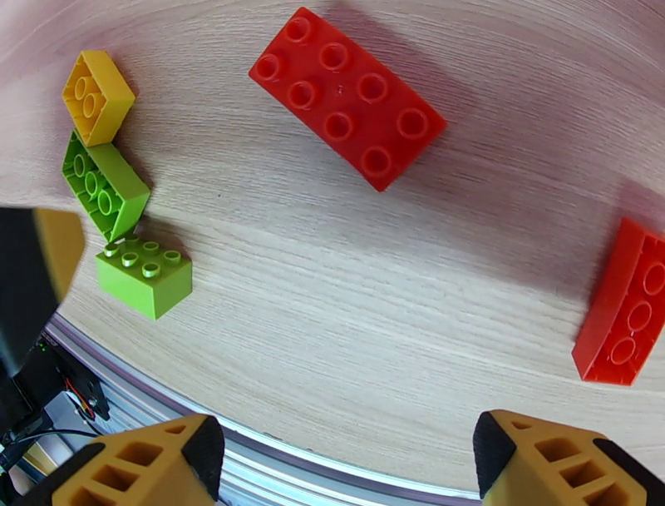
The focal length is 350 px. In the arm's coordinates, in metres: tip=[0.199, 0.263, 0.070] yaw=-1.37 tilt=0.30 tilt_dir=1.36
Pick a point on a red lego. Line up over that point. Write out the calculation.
Red lego: at (322, 76)
Where the gripper would land: (390, 326)
Offset right in the image ≈ -0.021 m
Offset up in the image ≈ 0.097 m
Image right, in the arm's axes = (cos(yaw), sin(yaw)) = (cos(-1.37), sin(-1.37)) = (0.199, -0.980)
Image up, in the arm's axes = (-sin(yaw), cos(yaw)) = (0.980, 0.199)
Move = offset right × image right + offset up × image up = -0.021 × (0.199, -0.980) + 0.097 × (0.980, 0.199) = (0.091, 0.040) m
New position = tip + move = (0.199, 0.263) + (0.091, 0.040) = (0.290, 0.303) m
Distance to move = √(0.091² + 0.040²) = 0.099 m
Lined up to begin with (within 0.02 m)? 0.099 ≥ 0.02, so no
